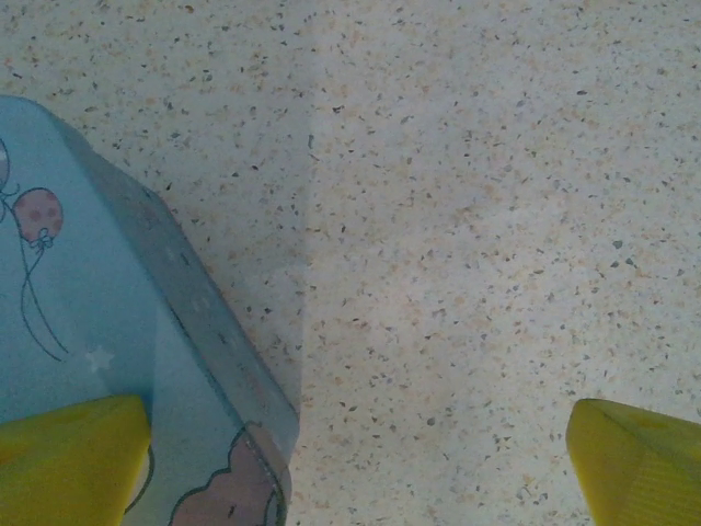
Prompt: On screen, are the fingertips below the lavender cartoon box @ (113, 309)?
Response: Yes.

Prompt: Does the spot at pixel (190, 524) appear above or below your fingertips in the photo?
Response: The spot at pixel (190, 524) appears below the fingertips in the photo.

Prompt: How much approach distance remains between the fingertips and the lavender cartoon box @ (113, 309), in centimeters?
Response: Close to 1.3 cm.

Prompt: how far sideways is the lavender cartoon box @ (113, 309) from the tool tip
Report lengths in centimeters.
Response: Estimate: 5.6 cm left.

